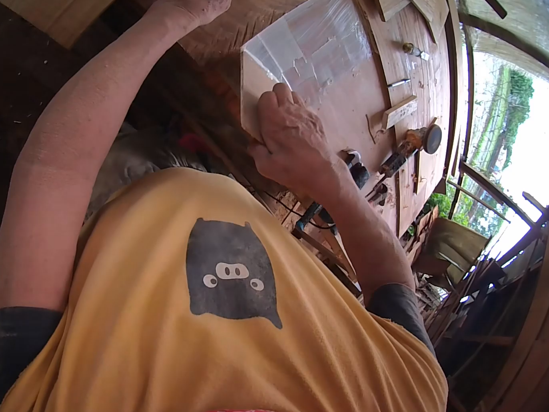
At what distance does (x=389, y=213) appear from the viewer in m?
1.127

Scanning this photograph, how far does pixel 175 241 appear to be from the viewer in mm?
191

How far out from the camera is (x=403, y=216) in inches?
51.44

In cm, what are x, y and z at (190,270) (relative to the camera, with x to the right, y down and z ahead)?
(-6.2, 4.9, 17.5)

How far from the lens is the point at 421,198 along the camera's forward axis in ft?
4.476

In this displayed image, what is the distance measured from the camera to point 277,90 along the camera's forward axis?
0.300m

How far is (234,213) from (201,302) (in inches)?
4.68

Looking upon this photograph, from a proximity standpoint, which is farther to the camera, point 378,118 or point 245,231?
point 378,118

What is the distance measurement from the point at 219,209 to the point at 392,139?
76.7 cm

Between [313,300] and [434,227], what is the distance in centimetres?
311.0

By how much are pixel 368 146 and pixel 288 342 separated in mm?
693

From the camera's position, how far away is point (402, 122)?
0.752m

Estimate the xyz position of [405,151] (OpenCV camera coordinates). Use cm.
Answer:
(47.0, -18.9, 76.9)

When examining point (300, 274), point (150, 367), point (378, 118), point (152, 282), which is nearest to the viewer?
point (150, 367)

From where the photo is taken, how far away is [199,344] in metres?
0.127

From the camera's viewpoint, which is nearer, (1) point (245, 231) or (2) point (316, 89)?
(1) point (245, 231)

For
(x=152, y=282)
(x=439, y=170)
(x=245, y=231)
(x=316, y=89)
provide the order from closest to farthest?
1. (x=152, y=282)
2. (x=245, y=231)
3. (x=316, y=89)
4. (x=439, y=170)

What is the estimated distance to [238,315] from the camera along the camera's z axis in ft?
0.525

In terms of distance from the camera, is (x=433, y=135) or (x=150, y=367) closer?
(x=150, y=367)

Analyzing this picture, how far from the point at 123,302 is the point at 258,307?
0.094 metres

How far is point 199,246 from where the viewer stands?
0.655 ft

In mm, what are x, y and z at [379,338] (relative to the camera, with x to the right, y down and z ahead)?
(98, 115, 181)

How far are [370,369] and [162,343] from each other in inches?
5.83
